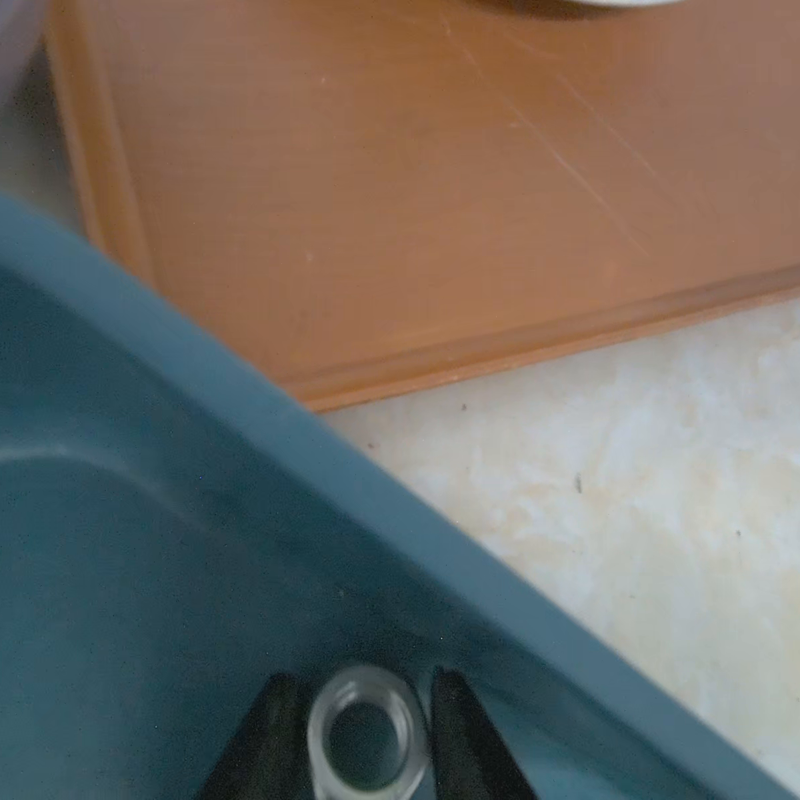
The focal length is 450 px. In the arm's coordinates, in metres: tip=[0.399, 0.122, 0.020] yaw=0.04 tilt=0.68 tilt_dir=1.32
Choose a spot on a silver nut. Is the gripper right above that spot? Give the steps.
Silver nut: at (361, 735)
Spot straight below the gripper: (369, 682)
Offset right in the picture ≈ -0.001 m
Offset up in the picture ≈ -0.010 m
Picture right, in the arm's axes = (cos(yaw), sin(yaw)) = (cos(0.04), sin(0.04)) = (0.999, 0.040)
Picture up, in the arm's axes = (-sin(yaw), cos(yaw)) = (-0.040, 0.999)
Move = offset right · picture right + offset up · picture up = -0.001 · (0.999, 0.040) + (-0.010) · (-0.040, 0.999) = (-0.001, -0.010) m
New position = tip + move = (0.399, 0.122) + (-0.001, -0.010) = (0.398, 0.112) m
Length of the move = √((-0.001)² + (-0.010)²) = 0.010 m
Lined up (within 0.02 m)? 0.010 < 0.02, so yes
